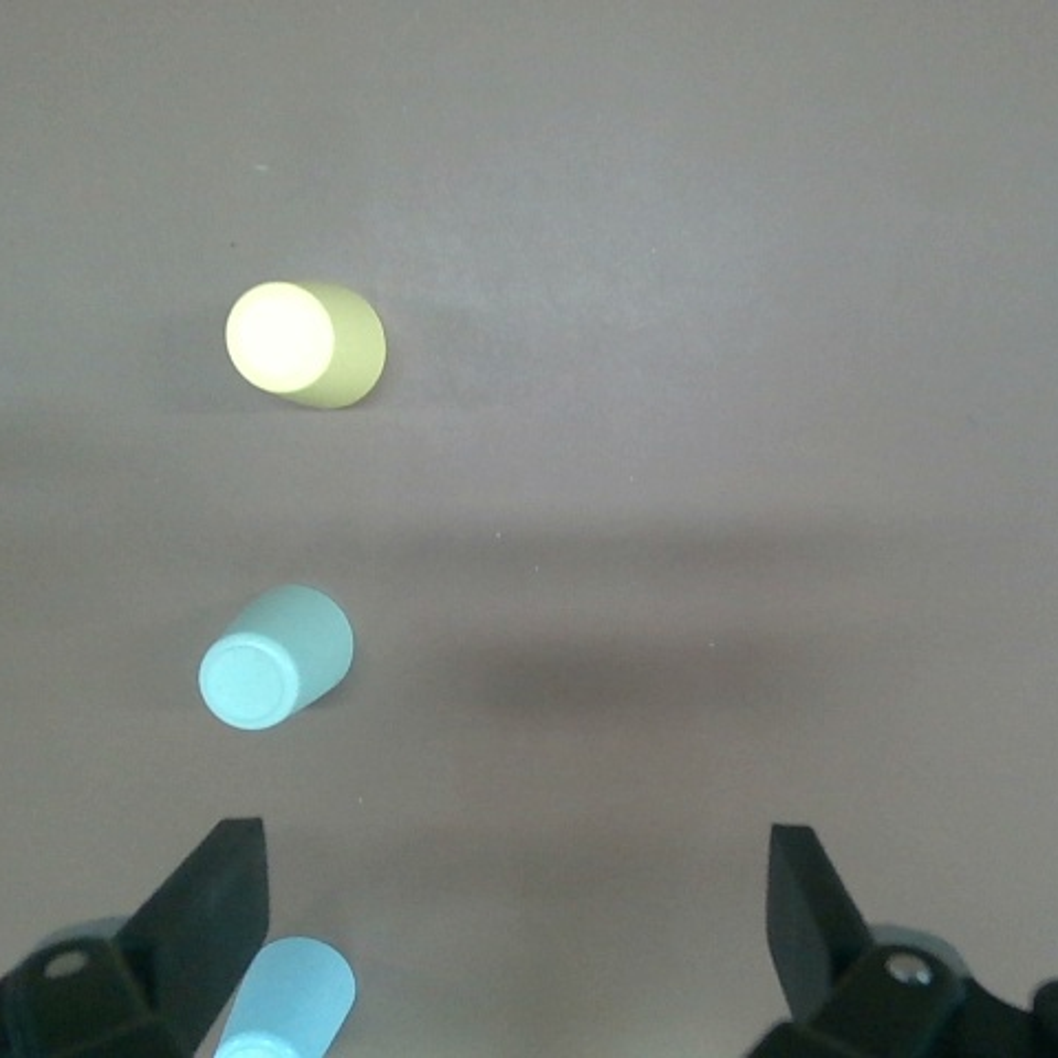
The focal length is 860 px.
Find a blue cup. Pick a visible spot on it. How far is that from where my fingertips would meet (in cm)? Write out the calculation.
Where the fingertips would meet: at (526, 843), depth ≈ 16.4 cm
Blue cup: at (281, 655), depth ≈ 46.7 cm
Ahead = object depth − fingertip depth = 46.7 − 16.4 = 30.3 cm
Right of the fingertips ≈ -15.5 cm
Down from the fingertips ≈ 0.8 cm
Straight-line distance = √(ahead² + right² + down²) = √(30.3² + (-15.5)² + 0.8²) = 34.0 cm
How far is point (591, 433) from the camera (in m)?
0.532
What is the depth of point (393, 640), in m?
0.552
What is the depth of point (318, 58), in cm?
49.7
